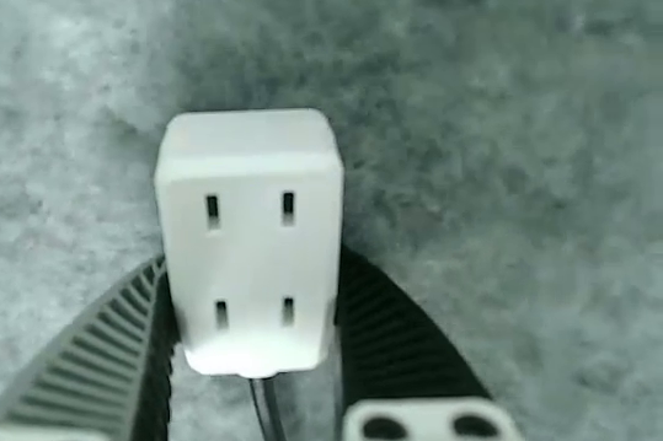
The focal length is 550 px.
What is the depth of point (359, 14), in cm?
11.3
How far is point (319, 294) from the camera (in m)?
0.106
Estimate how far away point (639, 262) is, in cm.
14.0
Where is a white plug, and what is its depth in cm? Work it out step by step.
Location: (249, 182)
Opposite edges: (165, 246), (340, 242)
Apparent size = √((340 − 165)² + (246 − 242)²) = 175 px
Actual size ≈ 3.1 cm
Depth = focal length × actual size ÷ apparent size = 550 × 3.1 ÷ 175 = 9.7 cm
